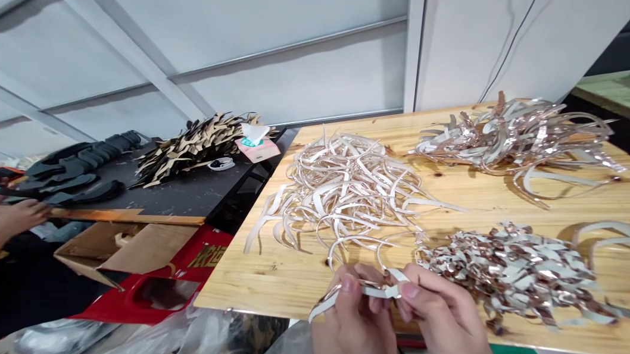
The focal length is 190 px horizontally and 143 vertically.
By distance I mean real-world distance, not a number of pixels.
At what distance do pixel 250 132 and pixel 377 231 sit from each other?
0.52 metres

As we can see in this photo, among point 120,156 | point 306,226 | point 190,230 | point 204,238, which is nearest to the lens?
point 306,226

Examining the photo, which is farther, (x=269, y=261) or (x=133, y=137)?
(x=133, y=137)

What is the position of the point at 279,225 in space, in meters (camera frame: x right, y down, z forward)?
(-0.068, 0.130, 0.370)

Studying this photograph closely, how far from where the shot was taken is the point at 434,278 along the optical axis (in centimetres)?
14.4

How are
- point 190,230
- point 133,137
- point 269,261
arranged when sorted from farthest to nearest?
1. point 133,137
2. point 190,230
3. point 269,261

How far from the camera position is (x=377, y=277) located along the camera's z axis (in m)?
0.17

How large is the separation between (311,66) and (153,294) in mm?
1801

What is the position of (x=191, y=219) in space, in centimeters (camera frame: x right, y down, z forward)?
(-28.7, 13.6, 46.7)

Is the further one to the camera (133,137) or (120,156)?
(133,137)

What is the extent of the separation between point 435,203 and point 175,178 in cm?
78.7

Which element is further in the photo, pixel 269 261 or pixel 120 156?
pixel 120 156

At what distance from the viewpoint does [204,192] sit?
21.79 inches

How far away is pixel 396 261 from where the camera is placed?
0.26 meters

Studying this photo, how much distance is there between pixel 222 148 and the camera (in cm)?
72.0

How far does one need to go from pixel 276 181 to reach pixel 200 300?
362 mm

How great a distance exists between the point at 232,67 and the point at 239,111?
19.2 cm

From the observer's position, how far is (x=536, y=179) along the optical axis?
0.31 m

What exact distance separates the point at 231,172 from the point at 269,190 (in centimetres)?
16.9

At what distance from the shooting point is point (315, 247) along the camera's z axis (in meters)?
0.32

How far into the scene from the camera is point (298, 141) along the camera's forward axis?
2.337 ft

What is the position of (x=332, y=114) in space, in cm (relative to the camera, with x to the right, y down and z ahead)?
(7.8, -34.5, 81.9)

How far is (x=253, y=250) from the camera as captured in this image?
362 millimetres
